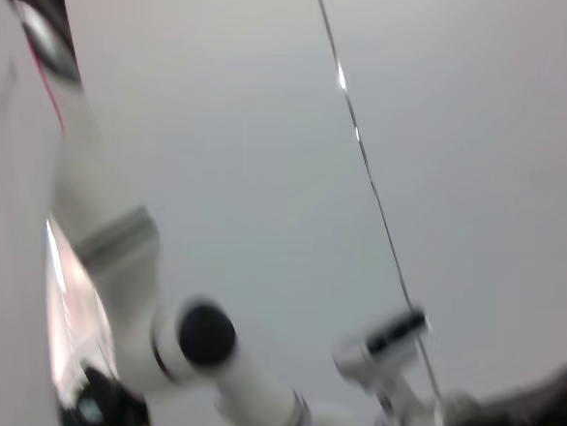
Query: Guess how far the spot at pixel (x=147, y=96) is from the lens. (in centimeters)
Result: Looks like 95.9 cm.
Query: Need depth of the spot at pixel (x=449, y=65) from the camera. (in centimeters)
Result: The depth is 92.3 cm.
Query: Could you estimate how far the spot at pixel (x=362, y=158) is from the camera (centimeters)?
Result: That's 91.1 cm.
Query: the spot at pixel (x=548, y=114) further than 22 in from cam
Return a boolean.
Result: True
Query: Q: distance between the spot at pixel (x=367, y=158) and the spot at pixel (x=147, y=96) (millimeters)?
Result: Around 368 mm, point to point.
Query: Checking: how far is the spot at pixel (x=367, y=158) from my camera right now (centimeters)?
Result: The depth is 91.1 cm.
